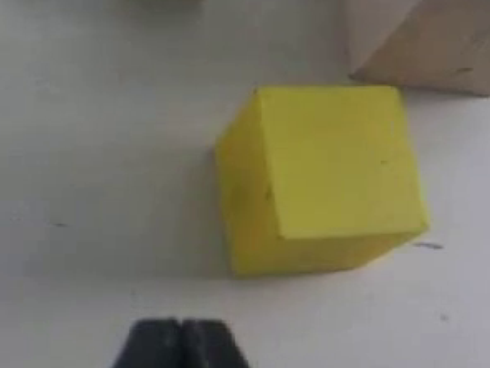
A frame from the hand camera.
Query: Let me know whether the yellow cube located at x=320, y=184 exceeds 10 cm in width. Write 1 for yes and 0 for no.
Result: 0
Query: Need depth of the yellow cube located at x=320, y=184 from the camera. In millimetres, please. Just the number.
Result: 295
